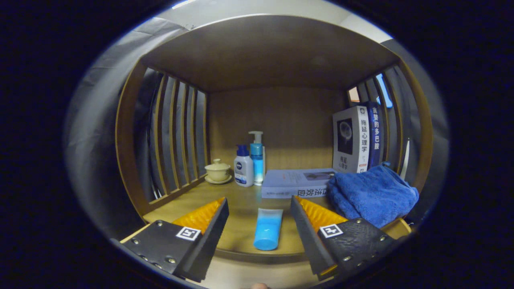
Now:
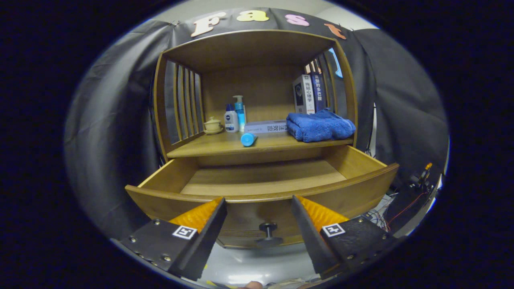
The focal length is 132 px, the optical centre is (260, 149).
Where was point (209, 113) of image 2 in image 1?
[215, 151]
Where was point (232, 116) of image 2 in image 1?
[245, 164]
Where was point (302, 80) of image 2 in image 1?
[357, 116]
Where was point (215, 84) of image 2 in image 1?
[226, 110]
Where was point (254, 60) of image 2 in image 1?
[282, 77]
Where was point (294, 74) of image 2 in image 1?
[334, 103]
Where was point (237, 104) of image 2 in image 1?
[254, 147]
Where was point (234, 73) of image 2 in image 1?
[253, 96]
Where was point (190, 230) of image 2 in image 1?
on the gripper
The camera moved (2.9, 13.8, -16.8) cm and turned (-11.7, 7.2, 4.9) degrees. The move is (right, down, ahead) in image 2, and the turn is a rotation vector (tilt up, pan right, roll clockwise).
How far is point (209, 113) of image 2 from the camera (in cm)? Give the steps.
Same point in image 1: (215, 151)
Lens distortion: too large to triangulate
Estimated depth ≈ 60.1 cm
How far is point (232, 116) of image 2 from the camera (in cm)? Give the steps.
Same point in image 1: (245, 164)
Lens distortion: too large to triangulate
Estimated depth ≈ 51.5 cm
